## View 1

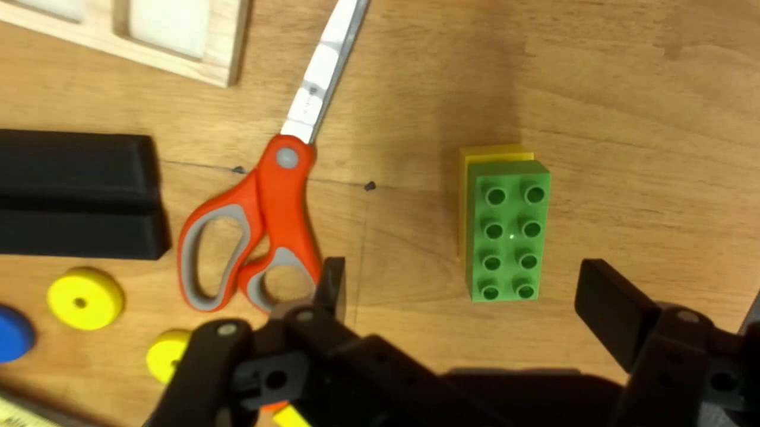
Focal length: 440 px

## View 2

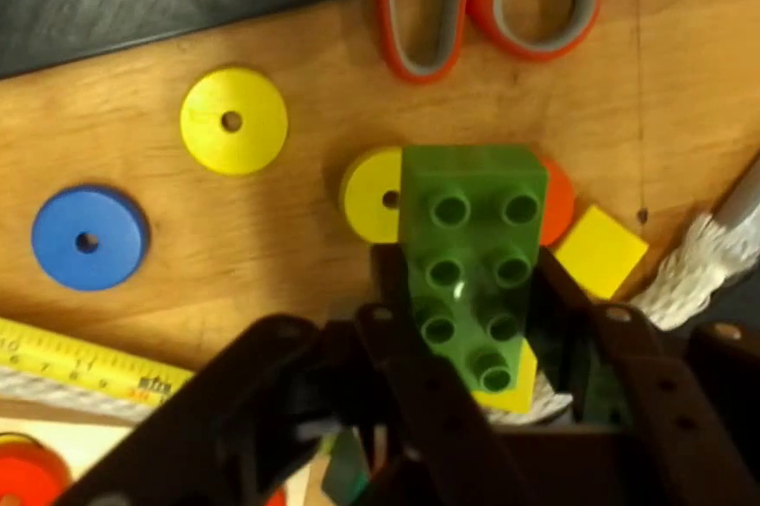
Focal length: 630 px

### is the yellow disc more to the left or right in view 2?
left

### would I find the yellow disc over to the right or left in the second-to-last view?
left

